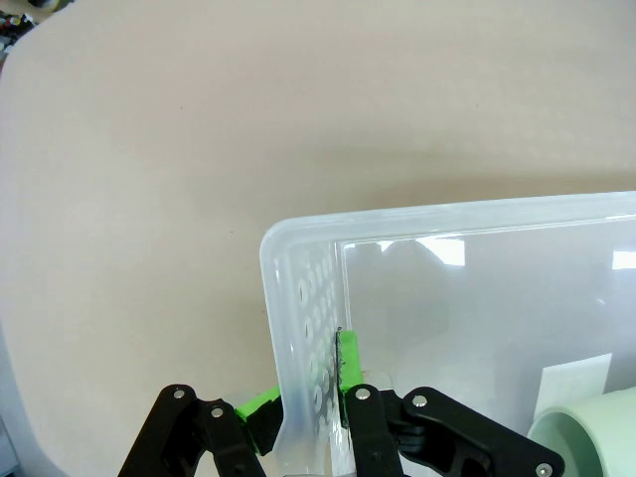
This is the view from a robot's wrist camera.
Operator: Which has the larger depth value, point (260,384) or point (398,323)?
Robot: point (260,384)
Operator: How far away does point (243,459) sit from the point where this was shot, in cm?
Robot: ~8.2cm
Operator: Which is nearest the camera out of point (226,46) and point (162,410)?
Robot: point (162,410)
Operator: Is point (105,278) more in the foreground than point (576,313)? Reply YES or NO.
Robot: NO
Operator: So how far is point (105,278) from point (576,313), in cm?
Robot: ~31.9cm
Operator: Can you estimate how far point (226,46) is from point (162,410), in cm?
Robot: ~21.4cm
